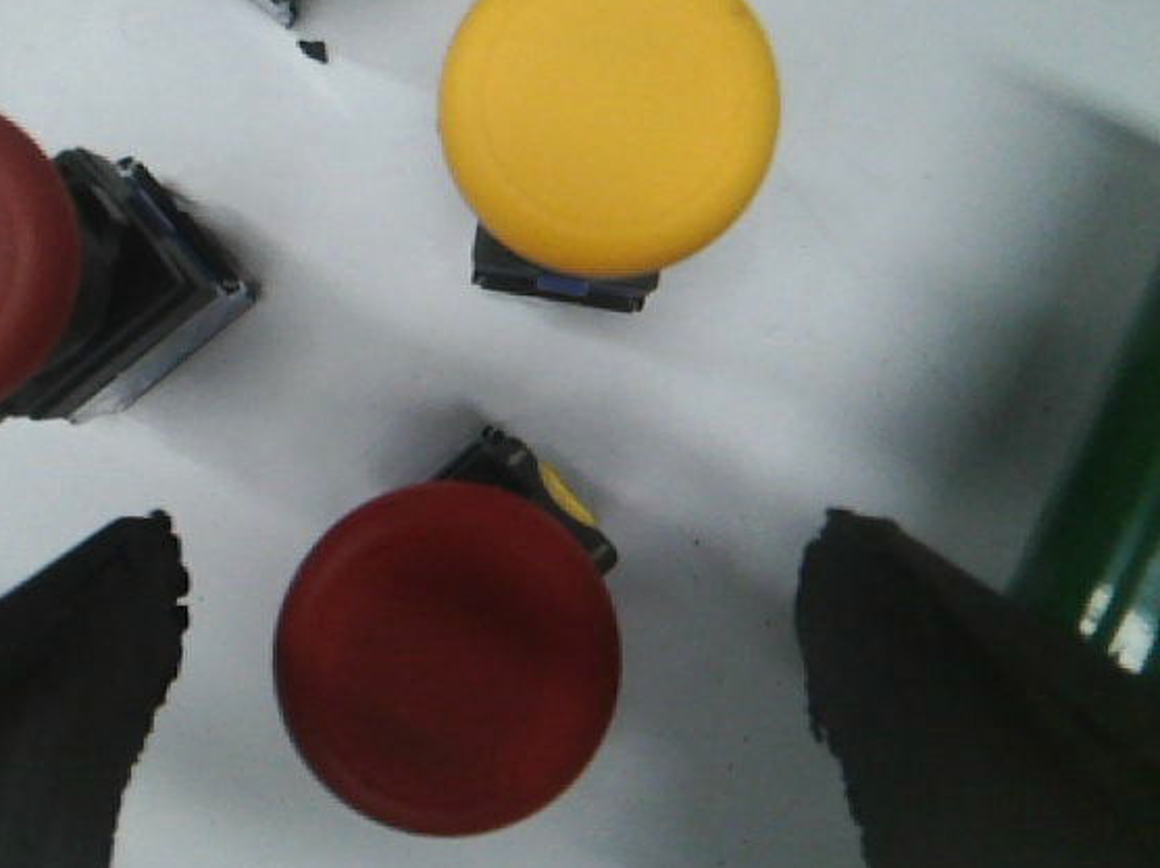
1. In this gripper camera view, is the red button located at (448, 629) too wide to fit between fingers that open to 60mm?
no
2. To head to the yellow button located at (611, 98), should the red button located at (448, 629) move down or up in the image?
up
